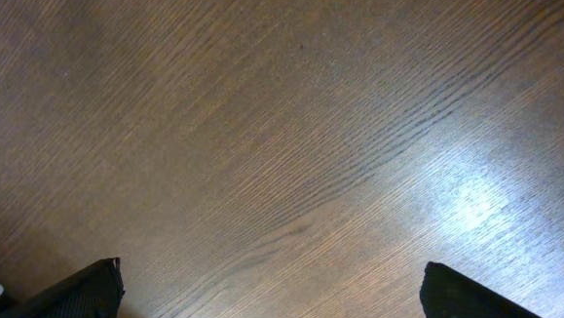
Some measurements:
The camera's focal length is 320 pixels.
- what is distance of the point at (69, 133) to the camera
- 27.2 cm.
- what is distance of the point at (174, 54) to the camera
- 24.8 cm.
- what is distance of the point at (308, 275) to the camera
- 30.4 cm.
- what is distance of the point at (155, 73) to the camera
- 25.3 cm.
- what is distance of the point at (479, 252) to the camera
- 28.6 cm.
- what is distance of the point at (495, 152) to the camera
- 26.0 cm.
